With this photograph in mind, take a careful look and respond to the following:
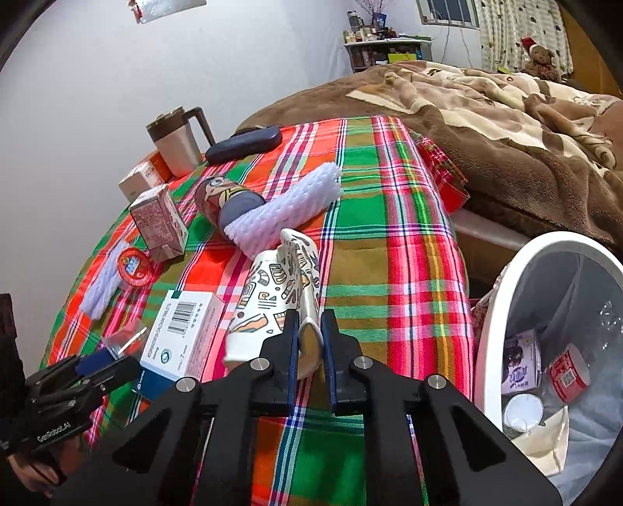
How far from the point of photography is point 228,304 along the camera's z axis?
0.18 meters

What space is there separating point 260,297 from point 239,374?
0.07 m

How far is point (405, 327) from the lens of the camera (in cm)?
13.2

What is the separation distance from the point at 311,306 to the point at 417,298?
0.252 ft

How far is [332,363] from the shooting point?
0.08 meters

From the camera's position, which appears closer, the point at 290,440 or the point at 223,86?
the point at 290,440

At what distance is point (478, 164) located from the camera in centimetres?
29.0

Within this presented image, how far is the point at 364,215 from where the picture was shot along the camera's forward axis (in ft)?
0.66

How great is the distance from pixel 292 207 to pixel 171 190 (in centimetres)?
31.6

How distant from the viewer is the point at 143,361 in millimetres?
142

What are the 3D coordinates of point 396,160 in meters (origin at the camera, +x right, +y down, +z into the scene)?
(0.106, -0.113, 0.248)

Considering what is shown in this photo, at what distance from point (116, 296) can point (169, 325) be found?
0.15 metres

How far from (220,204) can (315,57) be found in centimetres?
189.8

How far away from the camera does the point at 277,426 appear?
112 millimetres

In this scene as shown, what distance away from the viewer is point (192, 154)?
16.20 inches

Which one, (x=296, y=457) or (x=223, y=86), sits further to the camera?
(x=223, y=86)

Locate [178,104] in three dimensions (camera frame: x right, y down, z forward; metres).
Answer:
(-0.596, -0.720, 0.839)

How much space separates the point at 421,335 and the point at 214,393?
4.52 inches

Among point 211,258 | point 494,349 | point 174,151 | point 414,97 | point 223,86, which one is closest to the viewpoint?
point 494,349

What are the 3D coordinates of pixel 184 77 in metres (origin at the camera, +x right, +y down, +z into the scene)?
(-0.575, -0.861, 0.790)

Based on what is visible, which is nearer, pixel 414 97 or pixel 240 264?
pixel 240 264

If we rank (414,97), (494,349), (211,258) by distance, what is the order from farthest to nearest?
(414,97) > (211,258) > (494,349)

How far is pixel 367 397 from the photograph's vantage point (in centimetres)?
6.5
